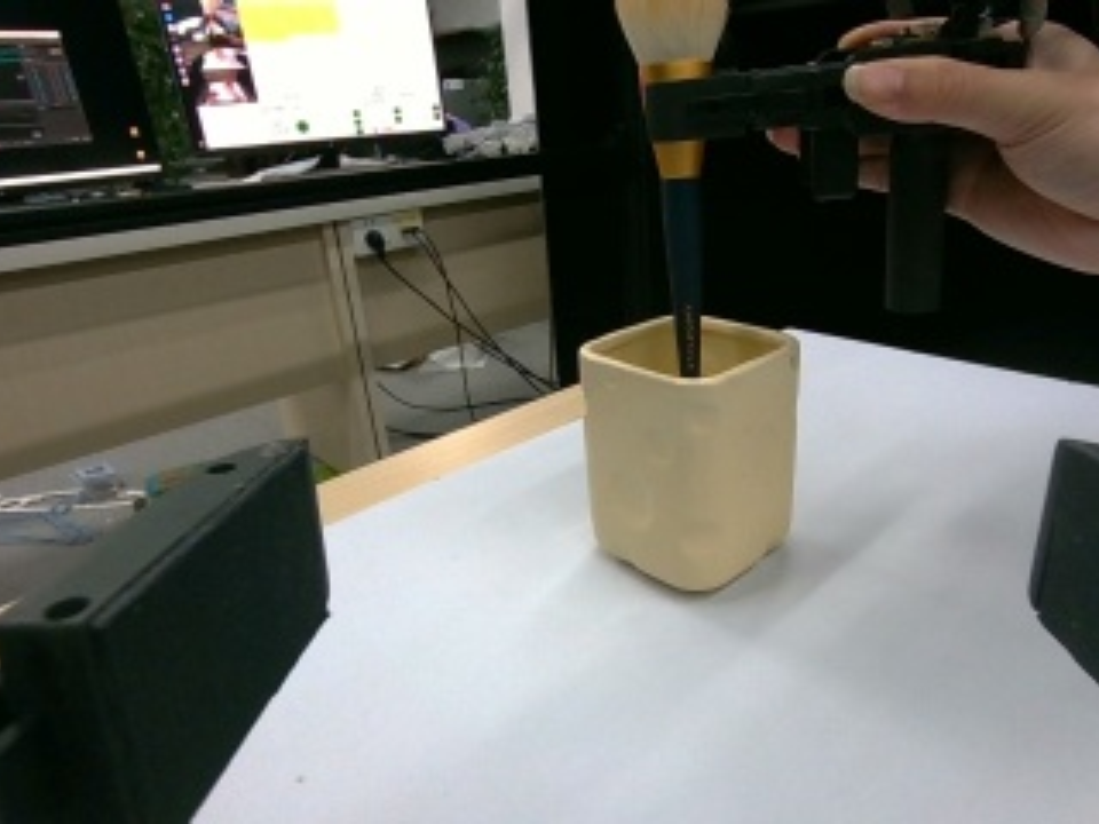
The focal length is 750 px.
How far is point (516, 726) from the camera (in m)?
0.28
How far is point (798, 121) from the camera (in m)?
0.28
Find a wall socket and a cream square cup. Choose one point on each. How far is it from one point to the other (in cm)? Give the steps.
Wall socket: pixel (393, 221), depth ≈ 154.0 cm
Cream square cup: pixel (685, 437), depth ≈ 30.6 cm
Gap in the image plane ≈ 63.2 cm
Depth gap = 154.0 - 30.6 = 123.4 cm
Straight-line distance = sqrt(gap in the image plane^2 + depth gap^2) = sqrt(63.2^2 + 123.4^2) = 138.6 cm
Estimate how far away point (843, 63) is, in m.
0.27
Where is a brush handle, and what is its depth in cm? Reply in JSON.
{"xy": [681, 190], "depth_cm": 31.4}
